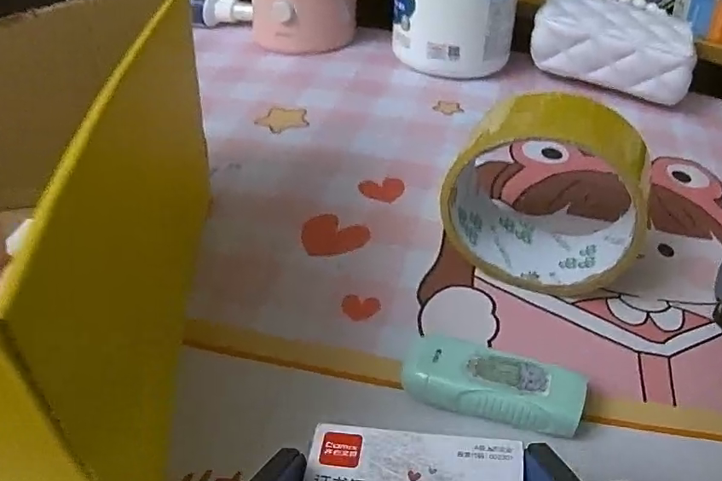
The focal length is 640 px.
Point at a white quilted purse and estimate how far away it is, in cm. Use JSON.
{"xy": [613, 43], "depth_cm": 41.9}
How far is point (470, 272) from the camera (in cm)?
29.7
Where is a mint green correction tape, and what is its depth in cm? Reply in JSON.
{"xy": [493, 388], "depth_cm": 22.5}
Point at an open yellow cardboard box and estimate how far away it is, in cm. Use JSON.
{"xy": [110, 196], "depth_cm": 16.3}
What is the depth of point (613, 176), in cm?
37.3
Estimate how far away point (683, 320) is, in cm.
28.5
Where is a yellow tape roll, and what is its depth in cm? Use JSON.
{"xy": [545, 196], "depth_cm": 34.9}
